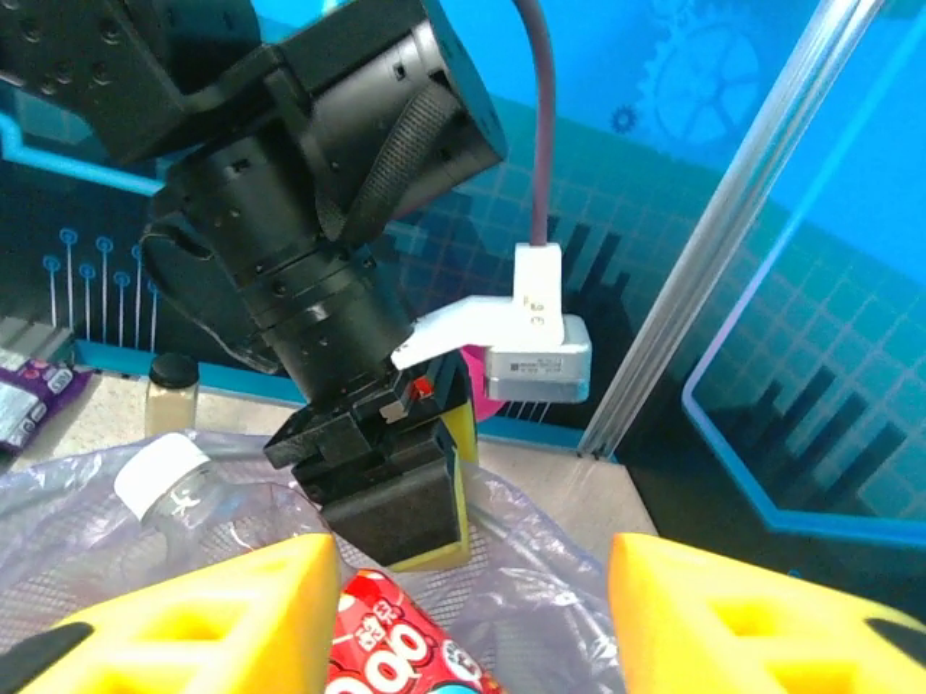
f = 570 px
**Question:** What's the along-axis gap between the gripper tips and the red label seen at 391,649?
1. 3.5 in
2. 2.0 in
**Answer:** 2

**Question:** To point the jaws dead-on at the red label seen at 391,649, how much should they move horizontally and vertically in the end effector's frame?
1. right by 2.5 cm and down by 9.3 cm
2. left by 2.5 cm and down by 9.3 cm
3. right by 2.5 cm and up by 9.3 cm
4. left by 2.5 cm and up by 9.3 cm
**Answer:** 2

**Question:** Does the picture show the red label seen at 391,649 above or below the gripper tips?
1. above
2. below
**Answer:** 2

